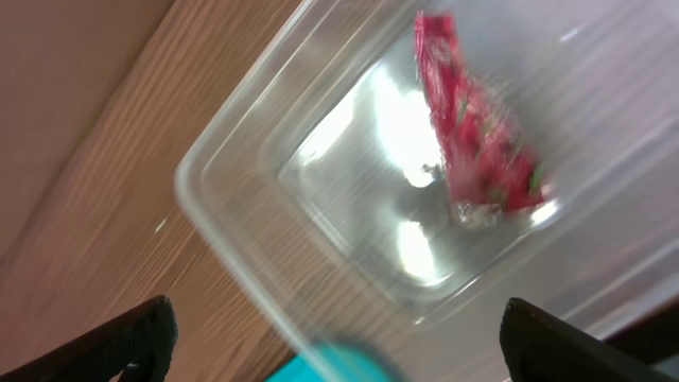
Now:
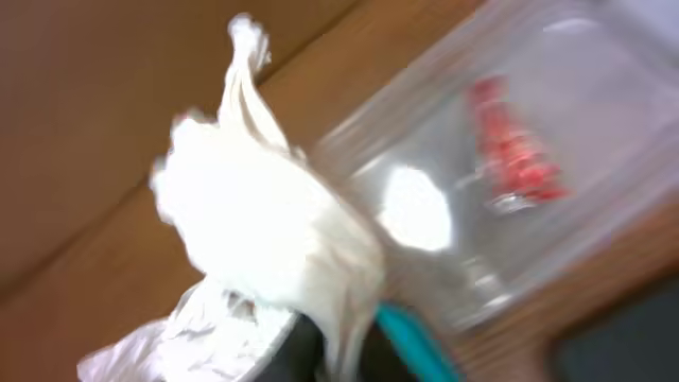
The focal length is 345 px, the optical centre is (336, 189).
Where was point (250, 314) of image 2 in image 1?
moved
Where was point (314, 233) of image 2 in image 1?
moved
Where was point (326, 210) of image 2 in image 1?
moved
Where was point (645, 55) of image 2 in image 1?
out of view
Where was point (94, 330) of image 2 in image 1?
out of view
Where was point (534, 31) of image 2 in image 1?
out of view
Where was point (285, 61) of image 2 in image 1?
[131, 68]
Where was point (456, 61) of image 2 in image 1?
[339, 25]
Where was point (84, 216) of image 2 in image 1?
out of view
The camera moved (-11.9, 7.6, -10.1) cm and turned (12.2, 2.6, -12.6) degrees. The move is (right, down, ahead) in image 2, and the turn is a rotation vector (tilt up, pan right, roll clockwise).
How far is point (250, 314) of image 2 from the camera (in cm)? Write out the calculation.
Same point in image 1: it moved, so can't triangulate
Depth ≈ 9.0 cm
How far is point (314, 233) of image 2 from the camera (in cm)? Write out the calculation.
Same point in image 1: it moved, so can't triangulate
Depth ≈ 8.5 cm
